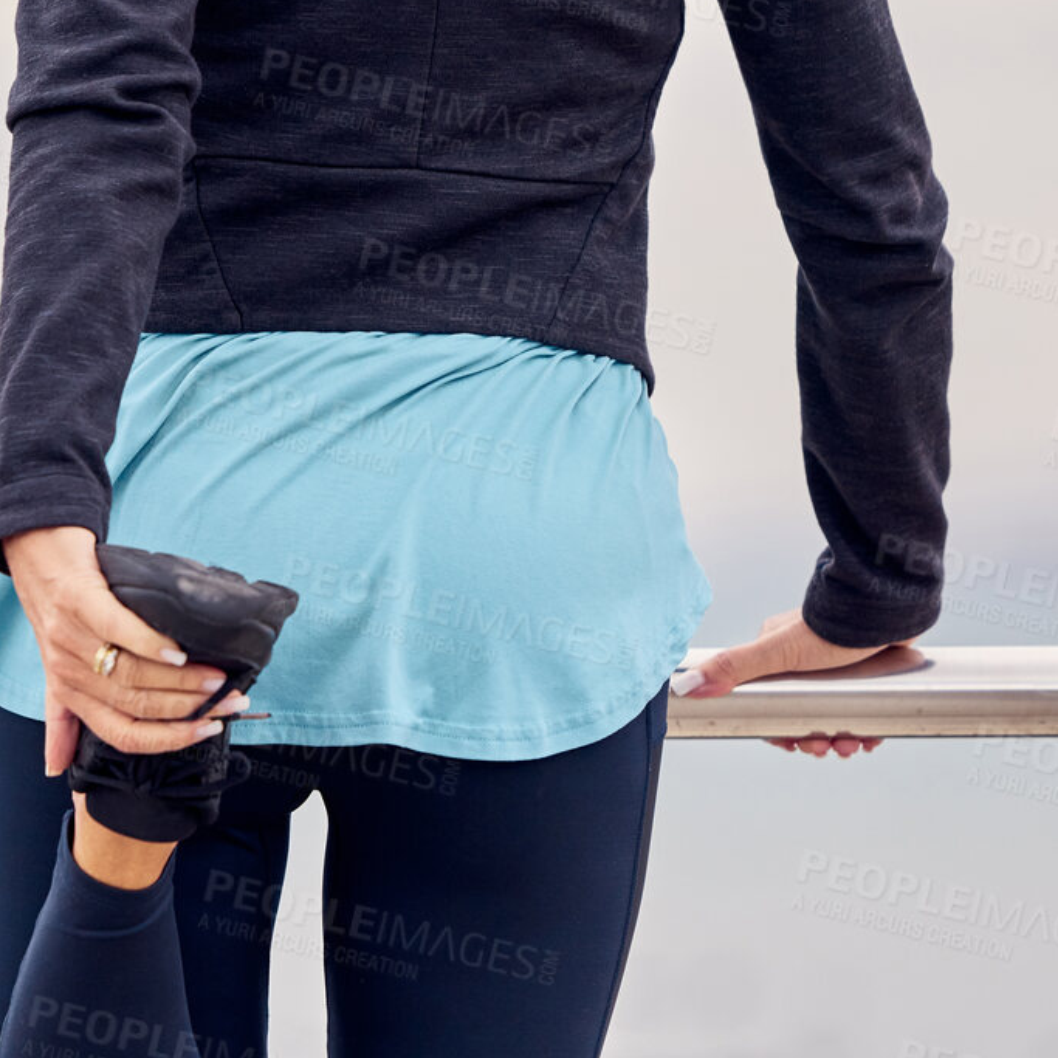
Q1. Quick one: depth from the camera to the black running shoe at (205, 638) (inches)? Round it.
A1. 50 inches from the camera.

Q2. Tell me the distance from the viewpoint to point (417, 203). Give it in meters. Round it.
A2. Roughly 1.44 meters from the viewpoint.

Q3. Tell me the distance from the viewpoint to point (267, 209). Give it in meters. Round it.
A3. Close to 1.44 meters.

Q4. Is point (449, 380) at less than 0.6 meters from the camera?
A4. No.

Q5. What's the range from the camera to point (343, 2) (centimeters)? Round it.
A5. Its depth is about 141 centimeters.

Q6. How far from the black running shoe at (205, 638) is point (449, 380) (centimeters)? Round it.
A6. I'd say 27 centimeters.

